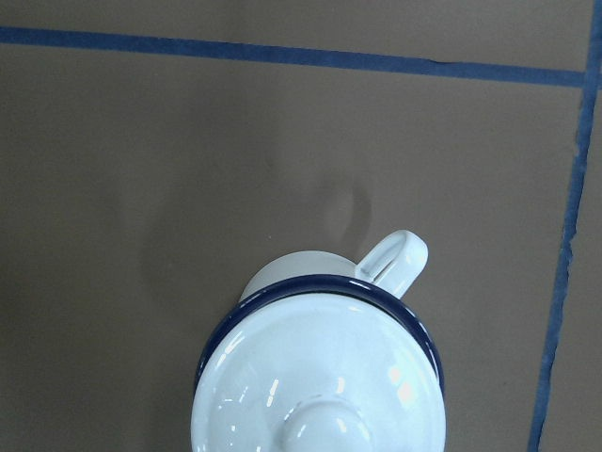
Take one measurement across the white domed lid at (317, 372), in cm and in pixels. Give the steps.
True span ≈ 9.0 cm
Edges: (202, 372), (434, 372)
Apparent span = 434 - 202 = 232 px
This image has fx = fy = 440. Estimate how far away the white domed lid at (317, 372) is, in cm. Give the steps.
Distance from the camera = focal length × true span / apparent span = 440 × 9.0 / 232 = 17.1 cm
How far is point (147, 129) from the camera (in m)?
0.270
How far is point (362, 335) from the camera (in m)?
0.165
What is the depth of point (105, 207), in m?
0.275
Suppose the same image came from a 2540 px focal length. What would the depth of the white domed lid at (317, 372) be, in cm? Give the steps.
Distance from the camera = focal length × true span / apparent span = 2540 × 9.0 / 232 = 98.5 cm
